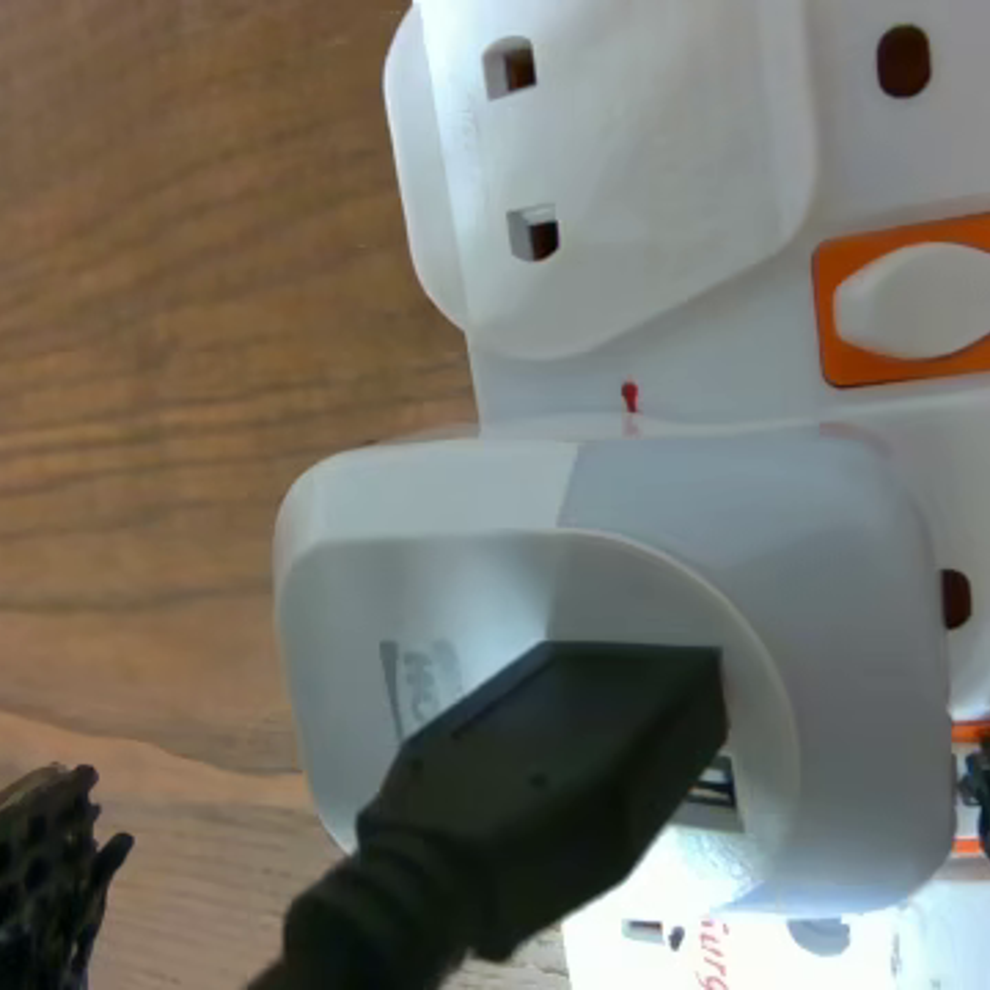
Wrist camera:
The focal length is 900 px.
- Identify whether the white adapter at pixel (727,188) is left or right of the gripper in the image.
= right
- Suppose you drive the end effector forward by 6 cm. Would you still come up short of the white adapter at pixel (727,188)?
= No.
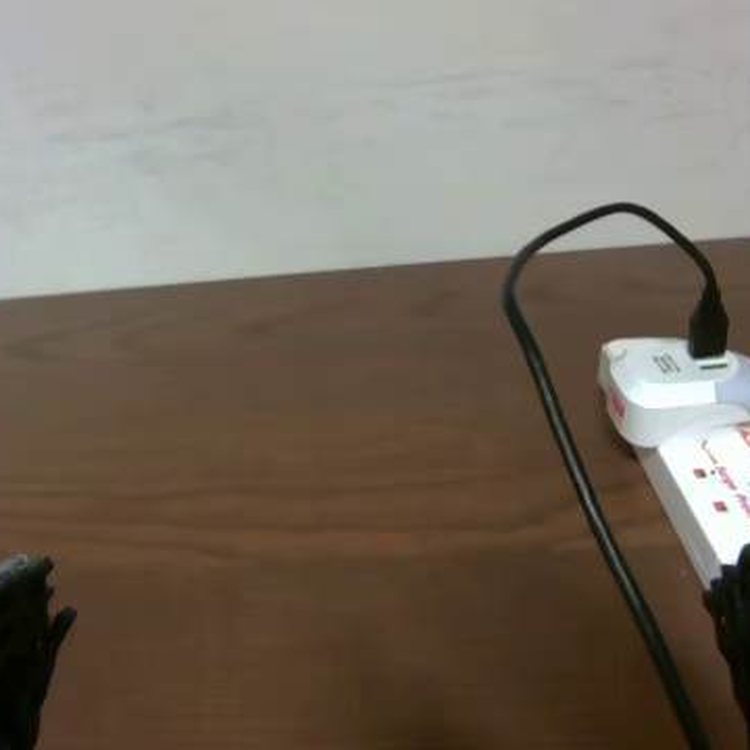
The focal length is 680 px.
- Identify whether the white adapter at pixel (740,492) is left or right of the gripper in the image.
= right
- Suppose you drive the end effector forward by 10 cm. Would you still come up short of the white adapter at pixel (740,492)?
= Yes.
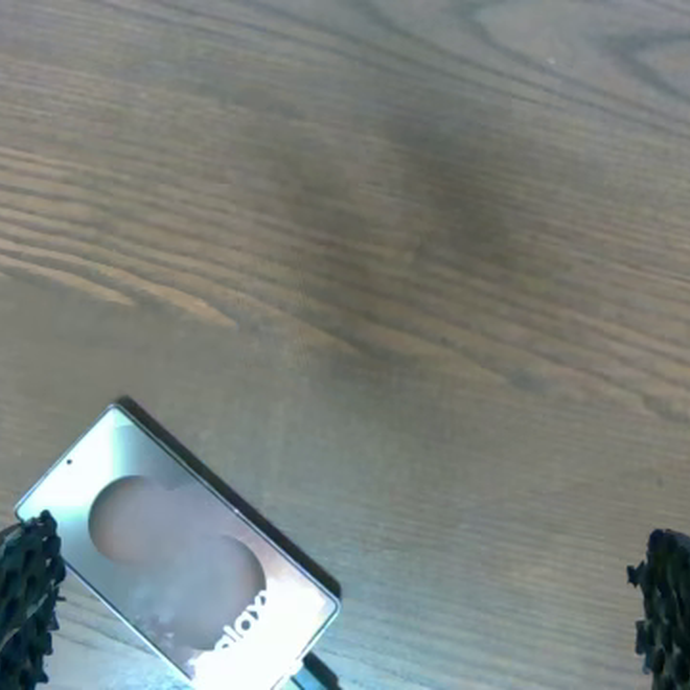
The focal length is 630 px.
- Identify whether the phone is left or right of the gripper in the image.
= left
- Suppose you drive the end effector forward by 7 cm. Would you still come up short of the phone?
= Yes.
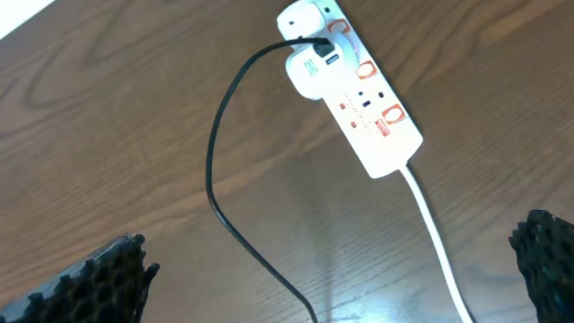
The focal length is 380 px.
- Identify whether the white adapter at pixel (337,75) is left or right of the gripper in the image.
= right
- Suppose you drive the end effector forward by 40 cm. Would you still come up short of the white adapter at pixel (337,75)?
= No.
